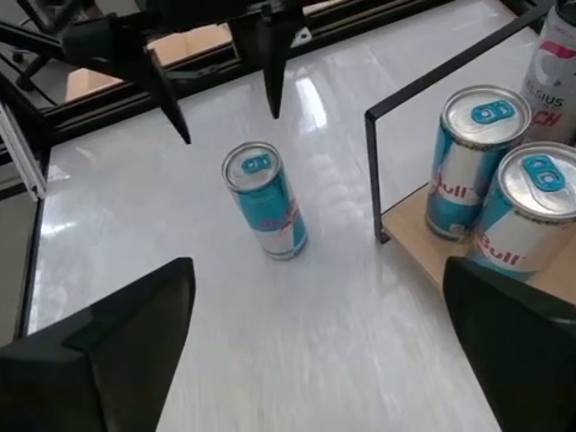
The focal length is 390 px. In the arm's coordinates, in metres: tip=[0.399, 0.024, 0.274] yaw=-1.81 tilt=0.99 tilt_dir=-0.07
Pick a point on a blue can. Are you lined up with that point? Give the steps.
Blue can: at (486, 112)
Going straight down, the gripper lands at: (378, 417)
Error right in the picture ≈ 0.099 m
Error up in the picture ≈ 0.147 m
Picture right, in the arm's axes = (cos(yaw), sin(yaw)) = (cos(-1.81), sin(-1.81)) = (-0.237, -0.972)
Picture up, in the arm's axes = (-sin(yaw), cos(yaw)) = (0.972, -0.237)
Move = error right * picture right + error up * picture up = 0.099 * (-0.237, -0.972) + 0.147 * (0.972, -0.237) = (0.119, -0.131) m
Goal = tip + move = (0.399, 0.024) + (0.119, -0.131) = (0.518, -0.107) m
Length of the move = sqrt(0.119^2 + (-0.131)^2) = 0.177 m
Lined up (within 0.02 m)? 0.177 >= 0.02, so no
